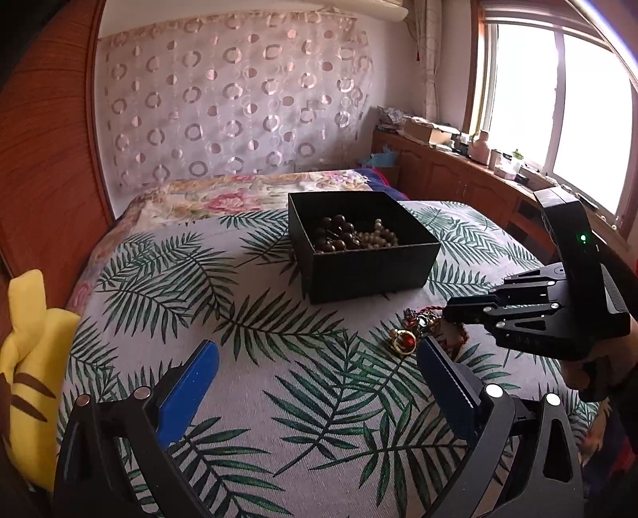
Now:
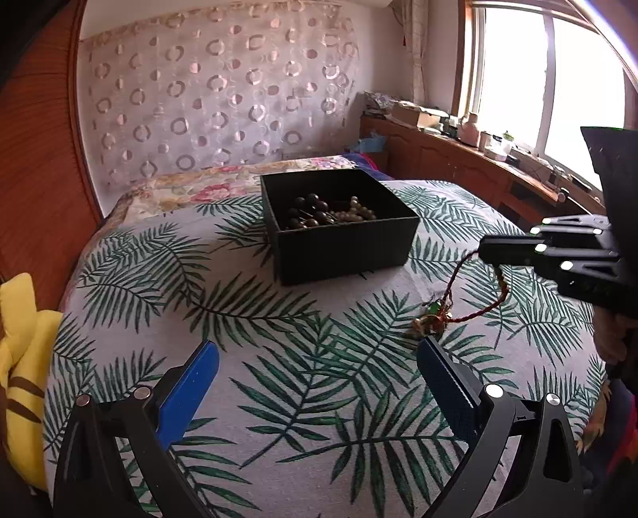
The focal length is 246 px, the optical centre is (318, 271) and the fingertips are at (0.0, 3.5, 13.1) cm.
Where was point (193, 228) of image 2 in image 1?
[218, 241]
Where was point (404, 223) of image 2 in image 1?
[427, 249]
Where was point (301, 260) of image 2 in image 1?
[332, 280]
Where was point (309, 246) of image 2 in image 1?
[339, 267]
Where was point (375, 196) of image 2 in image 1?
[396, 218]
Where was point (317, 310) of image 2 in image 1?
[345, 329]
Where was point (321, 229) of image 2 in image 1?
[351, 253]
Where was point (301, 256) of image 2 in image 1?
[332, 277]
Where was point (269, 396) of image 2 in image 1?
[302, 408]
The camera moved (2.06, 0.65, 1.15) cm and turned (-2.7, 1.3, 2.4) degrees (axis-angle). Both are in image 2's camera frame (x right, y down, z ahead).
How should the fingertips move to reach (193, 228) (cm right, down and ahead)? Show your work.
In image 1: (218, 241)
Lens distortion: too large to triangulate
Depth by eye ≈ 27.9 cm
Right of the camera ≈ -15.7 cm
Down from the camera ≈ -5.4 cm
Offset = (right, down, depth) - fingertips = (-15.7, -5.4, 27.9) - (0.0, 3.5, 13.1) = (-15.7, -8.9, 14.8) cm
Between the fingers? no
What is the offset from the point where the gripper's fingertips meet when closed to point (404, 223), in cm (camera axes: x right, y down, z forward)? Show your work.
In image 1: (427, 249)
Lens distortion: too large to triangulate
Depth by eye ≈ 20.2 cm
Right of the camera ≈ 7.5 cm
Down from the camera ≈ -4.2 cm
Offset = (right, down, depth) - fingertips = (7.5, -4.2, 20.2) - (0.0, 3.5, 13.1) = (7.5, -7.7, 7.1) cm
Between the fingers? no
